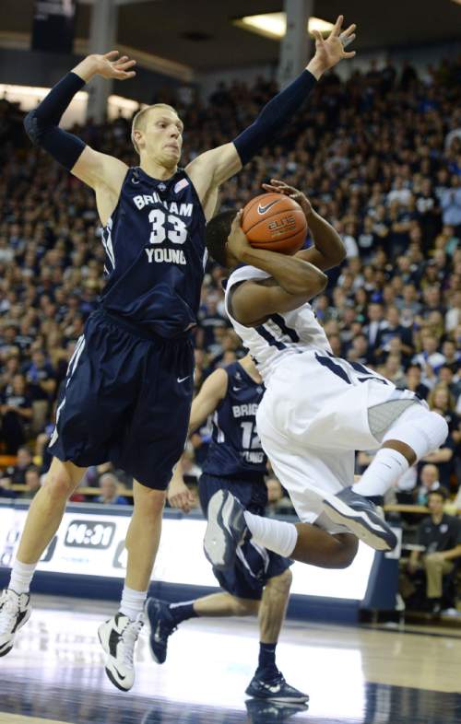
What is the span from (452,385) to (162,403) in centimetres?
848

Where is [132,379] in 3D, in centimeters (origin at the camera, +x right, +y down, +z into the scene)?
(-45, 8, 510)

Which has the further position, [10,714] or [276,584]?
[276,584]

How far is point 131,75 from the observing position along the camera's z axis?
5438 millimetres

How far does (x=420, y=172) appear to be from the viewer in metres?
17.8

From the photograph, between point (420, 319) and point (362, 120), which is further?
point (362, 120)

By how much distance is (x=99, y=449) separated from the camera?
516 cm

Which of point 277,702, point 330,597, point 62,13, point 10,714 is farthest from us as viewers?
point 62,13

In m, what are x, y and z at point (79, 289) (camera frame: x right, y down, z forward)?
(-2.79, -1.34, 20.58)

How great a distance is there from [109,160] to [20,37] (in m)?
27.0

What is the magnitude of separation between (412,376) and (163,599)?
3860mm

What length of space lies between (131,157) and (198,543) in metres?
14.4

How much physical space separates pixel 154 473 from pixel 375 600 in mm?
6615

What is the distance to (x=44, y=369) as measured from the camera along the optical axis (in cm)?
1822

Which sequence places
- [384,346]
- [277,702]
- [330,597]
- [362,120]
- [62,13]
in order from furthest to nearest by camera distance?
[62,13] > [362,120] > [384,346] > [330,597] > [277,702]

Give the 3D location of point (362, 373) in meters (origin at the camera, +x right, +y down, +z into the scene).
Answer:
(0.61, 0.05, 5.14)

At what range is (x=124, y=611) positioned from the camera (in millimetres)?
5277

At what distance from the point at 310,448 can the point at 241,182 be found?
16440 millimetres

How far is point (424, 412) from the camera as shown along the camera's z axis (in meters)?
4.86

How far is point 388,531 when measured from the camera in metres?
4.38

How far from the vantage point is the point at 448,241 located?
52.8 ft

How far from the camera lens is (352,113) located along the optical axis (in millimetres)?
21125

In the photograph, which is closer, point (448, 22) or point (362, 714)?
point (362, 714)
